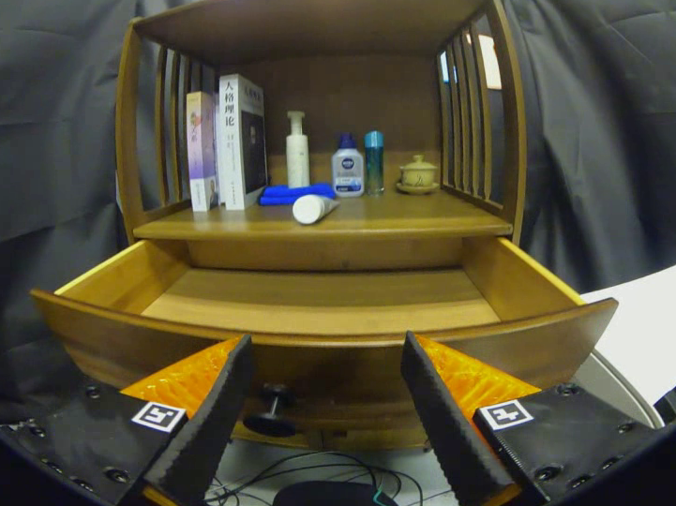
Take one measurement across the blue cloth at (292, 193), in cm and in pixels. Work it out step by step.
True size ≈ 12.9 cm
Opposite edges: (259, 196), (334, 191)
Apparent size = √((334 - 259)² + (196 - 191)²) = 75 px
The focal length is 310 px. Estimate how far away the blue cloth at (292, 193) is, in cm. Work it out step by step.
Depth = focal length · true size / apparent size = 310 · 12.9 / 75 = 53.3 cm
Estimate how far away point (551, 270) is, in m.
0.88
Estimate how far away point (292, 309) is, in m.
0.37
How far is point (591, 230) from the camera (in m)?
0.73
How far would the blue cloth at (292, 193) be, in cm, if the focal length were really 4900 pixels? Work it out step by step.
Depth = focal length · true size / apparent size = 4900 · 12.9 / 75 = 842.8 cm
